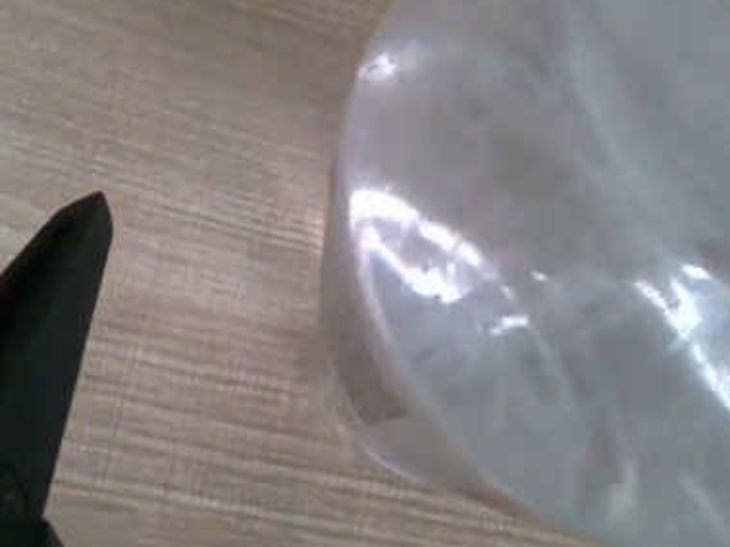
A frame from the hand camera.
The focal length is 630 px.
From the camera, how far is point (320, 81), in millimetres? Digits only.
211
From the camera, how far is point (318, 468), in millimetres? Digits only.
190
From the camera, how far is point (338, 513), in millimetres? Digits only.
189
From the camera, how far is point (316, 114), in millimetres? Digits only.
208
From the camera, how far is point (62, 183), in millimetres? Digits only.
181
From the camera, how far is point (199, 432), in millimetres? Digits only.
182
